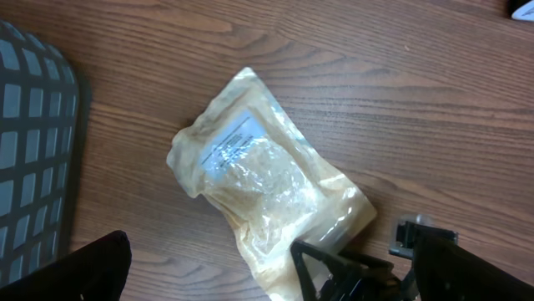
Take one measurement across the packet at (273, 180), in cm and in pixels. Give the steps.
Real size: about 13.2 cm
Opposite edges: (228, 222), (312, 147)
Apparent size = sqrt((312 - 228)^2 + (222 - 147)^2) = 113 px
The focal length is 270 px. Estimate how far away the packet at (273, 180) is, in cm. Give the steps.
Depth = focal length * real size / apparent size = 270 * 13.2 / 113 = 31.5 cm
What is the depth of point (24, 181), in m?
0.21
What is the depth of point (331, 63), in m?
0.31
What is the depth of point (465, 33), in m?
0.31
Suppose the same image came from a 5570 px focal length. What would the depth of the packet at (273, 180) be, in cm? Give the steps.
Depth = focal length * real size / apparent size = 5570 * 13.2 / 113 = 650.7 cm
